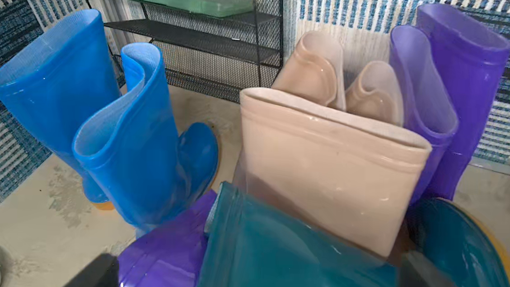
- Someone named the side of the beige boot at pixel <334, 165> that the bright blue rubber boot at pixel <151, 167> is on and got it right. Which side did they name, left or right?
- left
- Suppose the picture is spun 180°: on which side of the bright blue rubber boot at pixel <151, 167> does the beige boot at pixel <334, 165> land, right or left?
- left
